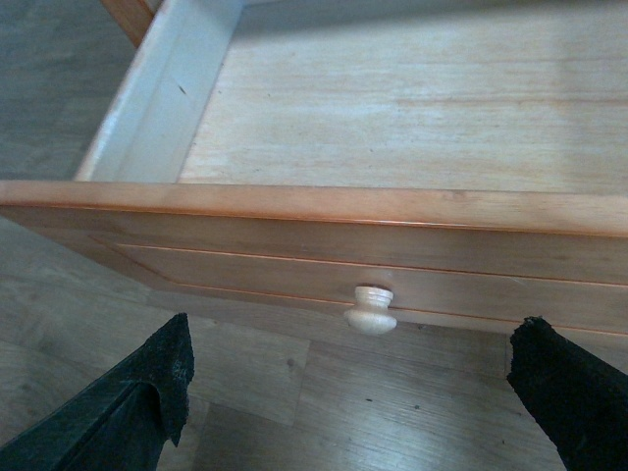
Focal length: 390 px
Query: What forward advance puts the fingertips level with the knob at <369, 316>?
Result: about 6 centimeters
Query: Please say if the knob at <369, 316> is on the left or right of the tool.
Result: right
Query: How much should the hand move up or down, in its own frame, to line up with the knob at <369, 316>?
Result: down 5 centimeters
